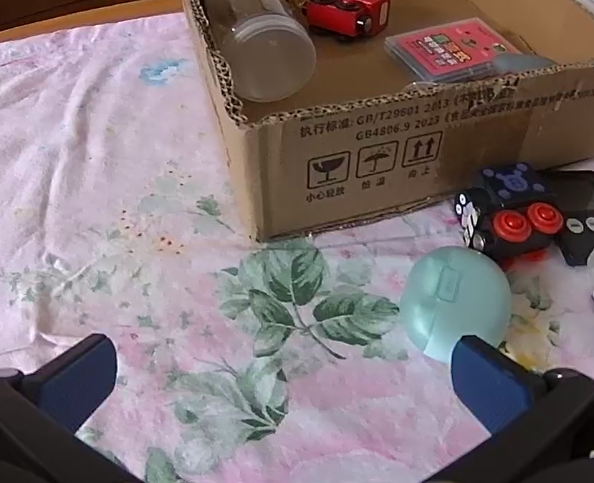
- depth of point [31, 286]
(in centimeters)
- 25 centimeters
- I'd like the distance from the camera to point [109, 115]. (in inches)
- 13 inches
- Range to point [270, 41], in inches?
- 11 inches
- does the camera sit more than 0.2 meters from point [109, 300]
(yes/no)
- Yes
